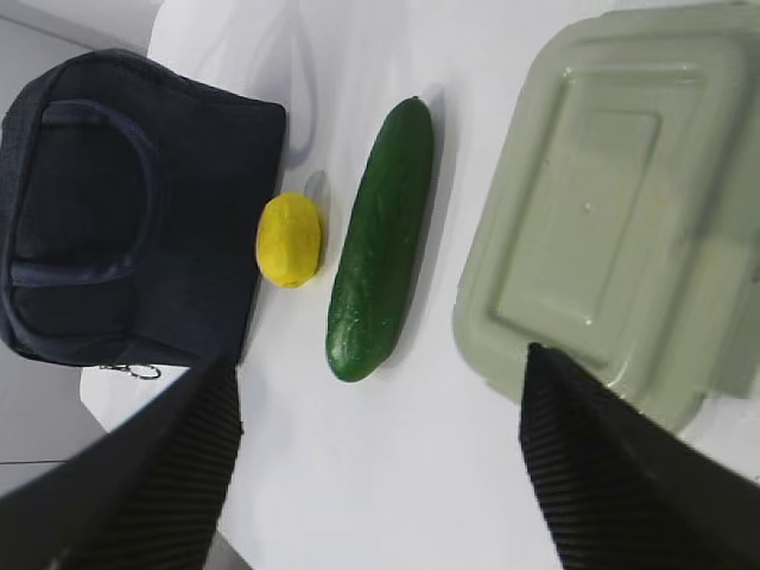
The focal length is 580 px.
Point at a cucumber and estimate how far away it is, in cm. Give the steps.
Position in the image: (373, 279)
Edges: (350, 381), (415, 97)
Apparent span = √((415 - 350)² + (381 - 97)²) = 291 px
Physical span ≈ 17.4 cm
Depth = focal length · physical span / apparent span = 580 · 17.4 / 291 = 34.7 cm
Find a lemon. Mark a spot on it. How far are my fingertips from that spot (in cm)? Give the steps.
Where the fingertips would meet: pixel (377, 385), depth ≈ 12.1 cm
Lemon: pixel (289, 240), depth ≈ 40.9 cm
Forward = object depth - fingertip depth = 40.9 - 12.1 = 28.8 cm
Right of the fingertips ≈ -6.5 cm
Down from the fingertips ≈ -4.1 cm
Straight-line distance = √(forward² + right² + down²) = √(28.8² + (-6.5)² + (-4.1)²) = 29.8 cm
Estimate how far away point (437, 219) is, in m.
0.345
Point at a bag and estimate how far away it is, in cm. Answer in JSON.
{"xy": [138, 169], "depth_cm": 39.9}
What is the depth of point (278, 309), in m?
0.472
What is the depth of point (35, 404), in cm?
110.8
